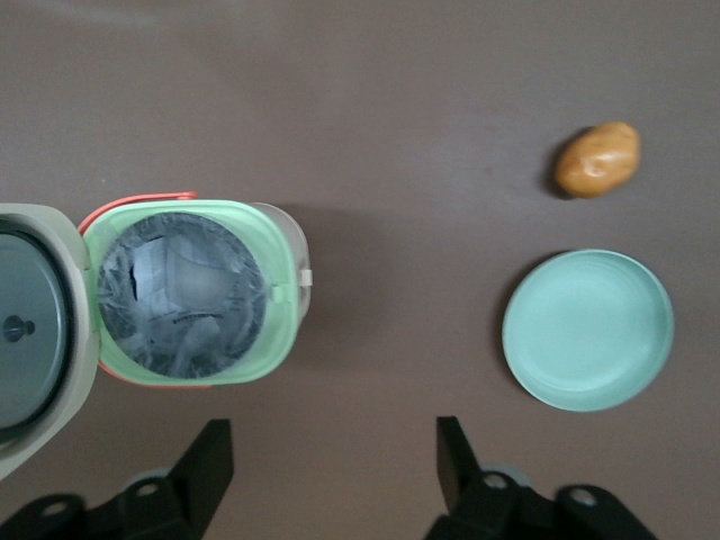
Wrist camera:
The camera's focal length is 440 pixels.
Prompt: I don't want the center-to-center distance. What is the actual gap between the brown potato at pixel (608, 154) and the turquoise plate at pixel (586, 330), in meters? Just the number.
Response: 0.064

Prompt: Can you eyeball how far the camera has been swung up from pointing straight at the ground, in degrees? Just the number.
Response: 9

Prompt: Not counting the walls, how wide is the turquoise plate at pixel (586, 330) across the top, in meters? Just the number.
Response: 0.187

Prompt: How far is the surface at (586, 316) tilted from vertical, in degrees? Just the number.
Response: 89

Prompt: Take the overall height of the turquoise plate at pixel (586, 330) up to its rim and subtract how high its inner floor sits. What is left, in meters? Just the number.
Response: 0.015

